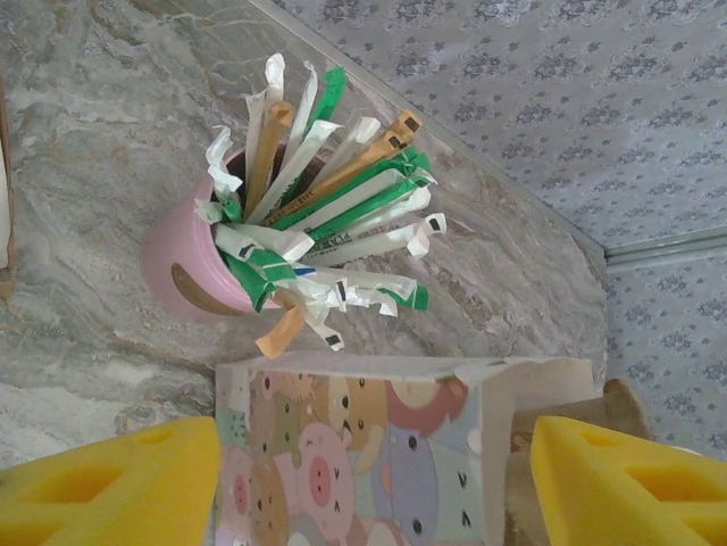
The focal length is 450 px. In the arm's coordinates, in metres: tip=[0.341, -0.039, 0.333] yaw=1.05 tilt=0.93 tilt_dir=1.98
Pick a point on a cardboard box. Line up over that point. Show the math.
Cardboard box: pixel (6, 273)
Where the gripper would land: (112, 401)
Offset right in the image ≈ -0.077 m
Offset up in the image ≈ 0.077 m
Image right, in the arm's axes = (cos(yaw), sin(yaw)) = (cos(1.05), sin(1.05)) = (0.498, 0.867)
Image up, in the arm's axes = (-sin(yaw), cos(yaw)) = (-0.867, 0.498)
Move = offset right * image right + offset up * image up = -0.077 * (0.498, 0.867) + 0.077 * (-0.867, 0.498) = (-0.105, -0.028) m
Target = tip + move = (0.341, -0.039) + (-0.105, -0.028) = (0.236, -0.067) m
Length of the move = sqrt((-0.105)^2 + (-0.028)^2) = 0.109 m
Lined up to begin with (within 0.02 m)? 0.109 >= 0.02, so no
